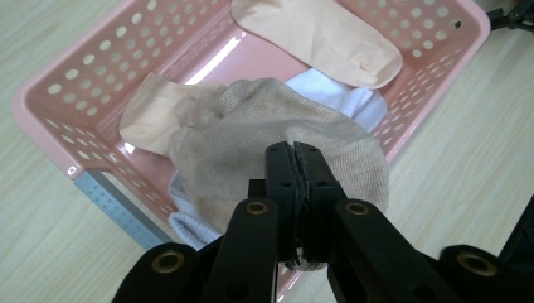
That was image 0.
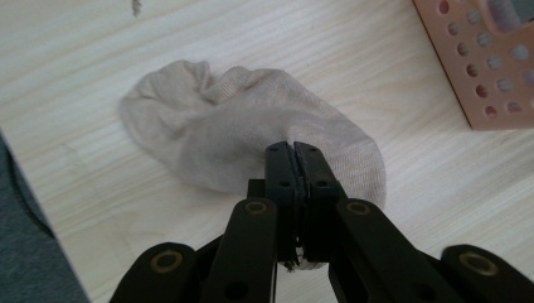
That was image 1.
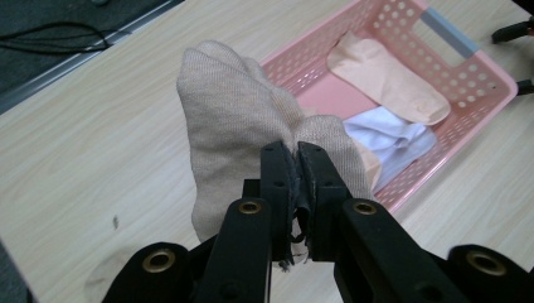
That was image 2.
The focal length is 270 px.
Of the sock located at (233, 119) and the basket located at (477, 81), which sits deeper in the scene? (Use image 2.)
the basket
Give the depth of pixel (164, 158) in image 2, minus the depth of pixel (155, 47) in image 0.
4.7in
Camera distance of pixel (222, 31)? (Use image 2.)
16.5in
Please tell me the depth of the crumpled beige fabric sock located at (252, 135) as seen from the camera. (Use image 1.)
5.4in
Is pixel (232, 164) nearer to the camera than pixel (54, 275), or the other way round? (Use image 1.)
pixel (232, 164)
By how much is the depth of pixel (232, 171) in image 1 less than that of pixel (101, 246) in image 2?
6.4in
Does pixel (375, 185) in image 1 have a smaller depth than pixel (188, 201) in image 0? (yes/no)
yes
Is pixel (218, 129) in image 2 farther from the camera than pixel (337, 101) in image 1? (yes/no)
no
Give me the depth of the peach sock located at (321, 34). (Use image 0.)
11.2in
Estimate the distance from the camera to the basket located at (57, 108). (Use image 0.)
7.7in
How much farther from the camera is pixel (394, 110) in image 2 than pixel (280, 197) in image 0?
11.7in
